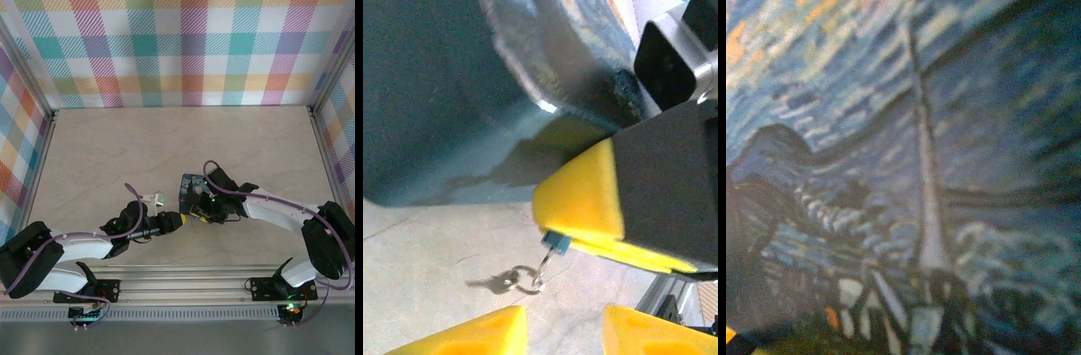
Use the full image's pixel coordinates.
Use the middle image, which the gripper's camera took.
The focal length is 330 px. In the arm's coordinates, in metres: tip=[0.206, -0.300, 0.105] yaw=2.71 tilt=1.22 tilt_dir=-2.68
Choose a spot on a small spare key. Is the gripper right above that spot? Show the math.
Small spare key: pixel (499, 285)
Where the gripper would land: (384, 324)
Offset right in the image ≈ 0.067 m
Offset up in the image ≈ 0.023 m
Image right, in the arm's axes = (cos(yaw), sin(yaw)) = (cos(2.71), sin(2.71)) = (-0.908, 0.418)
Image up, in the arm's axes = (-sin(yaw), cos(yaw)) = (-0.418, -0.908)
Move = offset right × image right + offset up × image up = 0.067 × (-0.908, 0.418) + 0.023 × (-0.418, -0.908) = (-0.070, 0.007) m
Target = tip + move = (0.206, -0.300) + (-0.070, 0.007) = (0.136, -0.293) m
Distance to move = √((-0.070)² + 0.007²) = 0.070 m
Lined up (within 0.02 m)? 0.070 ≥ 0.02, so no
